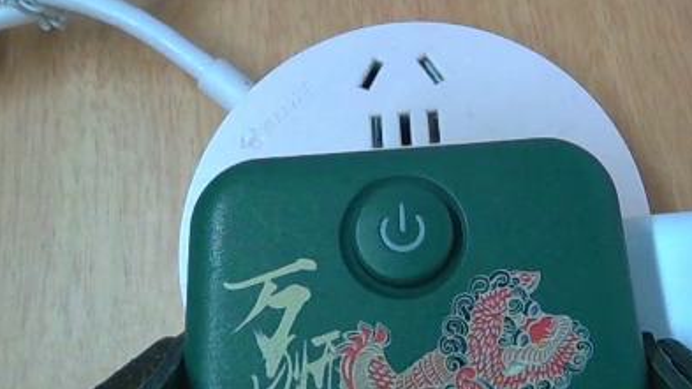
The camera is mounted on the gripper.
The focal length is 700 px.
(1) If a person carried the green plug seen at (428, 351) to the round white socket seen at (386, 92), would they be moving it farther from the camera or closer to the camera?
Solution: Farther.
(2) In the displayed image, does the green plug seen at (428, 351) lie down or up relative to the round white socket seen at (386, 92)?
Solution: Down.
